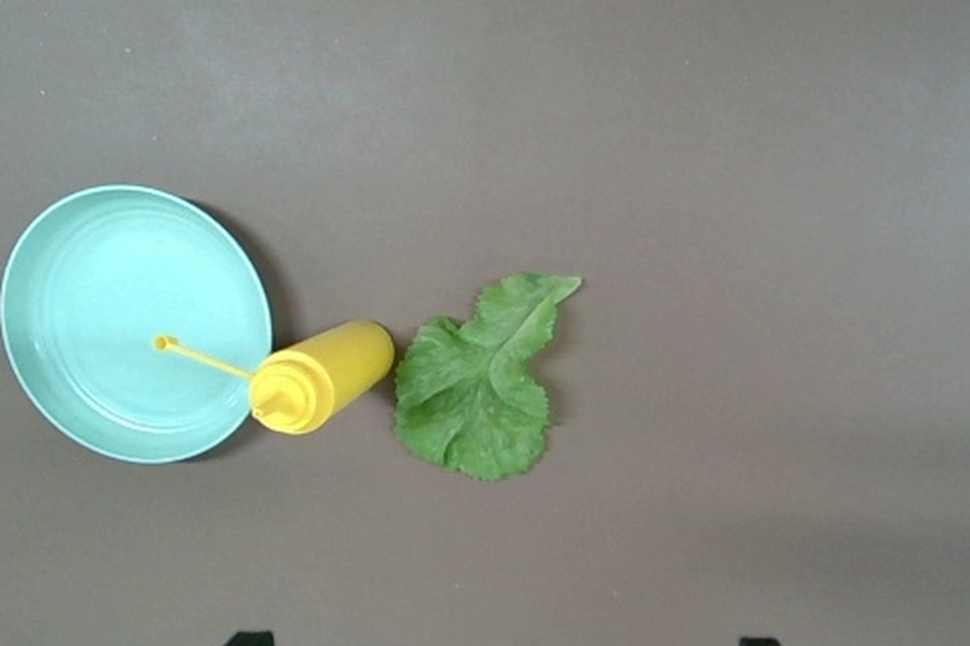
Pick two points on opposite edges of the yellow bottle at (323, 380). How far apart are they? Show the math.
Real size ≈ 4.4 cm
Edge pixels: (304, 340), (338, 409)
Size in pixels = √((338 - 304)² + (409 - 340)²) = 77 px
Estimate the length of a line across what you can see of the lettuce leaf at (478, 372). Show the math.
Real size ≈ 14.1 cm
Edge pixels: (457, 470), (498, 282)
Size in pixels = √((498 - 457)² + (470 - 282)²) = 192 px
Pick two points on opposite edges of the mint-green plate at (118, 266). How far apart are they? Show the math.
Real size ≈ 19.6 cm
Edge pixels: (88, 446), (178, 199)
Size in pixels = √((178 - 88)² + (446 - 199)²) = 263 px
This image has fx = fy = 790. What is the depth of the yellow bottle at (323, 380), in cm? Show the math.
Distance = focal length · real size / size in pixels = 790 · 4.4 / 77 = 45.1 cm
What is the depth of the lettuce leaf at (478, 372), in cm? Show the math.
Distance = focal length · real size / size in pixels = 790 · 14.1 / 192 = 58.0 cm
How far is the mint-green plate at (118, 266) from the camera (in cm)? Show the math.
Distance = focal length · real size / size in pixels = 790 · 19.6 / 263 = 58.9 cm
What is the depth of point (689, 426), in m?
0.56
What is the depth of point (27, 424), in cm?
59.6
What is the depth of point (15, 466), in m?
0.60
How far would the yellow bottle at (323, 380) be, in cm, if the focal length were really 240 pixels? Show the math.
Distance = focal length · real size / size in pixels = 240 · 4.4 / 77 = 13.7 cm
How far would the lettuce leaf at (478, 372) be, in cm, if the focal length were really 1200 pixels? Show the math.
Distance = focal length · real size / size in pixels = 1200 · 14.1 / 192 = 88.1 cm
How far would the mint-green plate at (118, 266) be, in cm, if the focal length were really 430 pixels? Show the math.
Distance = focal length · real size / size in pixels = 430 · 19.6 / 263 = 32.0 cm
